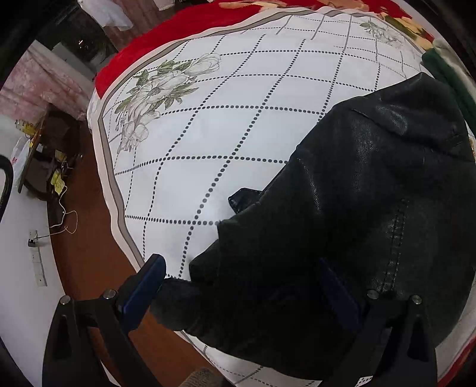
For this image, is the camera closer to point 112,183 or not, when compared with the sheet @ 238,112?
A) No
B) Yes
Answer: A
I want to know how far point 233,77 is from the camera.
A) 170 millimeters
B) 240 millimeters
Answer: A
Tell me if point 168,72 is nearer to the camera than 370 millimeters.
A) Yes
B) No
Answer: A
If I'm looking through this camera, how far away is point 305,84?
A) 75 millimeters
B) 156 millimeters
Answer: B
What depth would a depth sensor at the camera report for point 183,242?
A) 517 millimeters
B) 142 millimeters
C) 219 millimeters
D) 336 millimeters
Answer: B
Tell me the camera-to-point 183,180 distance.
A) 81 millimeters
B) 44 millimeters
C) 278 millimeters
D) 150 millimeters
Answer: D
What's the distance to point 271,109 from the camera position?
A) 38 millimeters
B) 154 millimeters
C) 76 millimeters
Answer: B
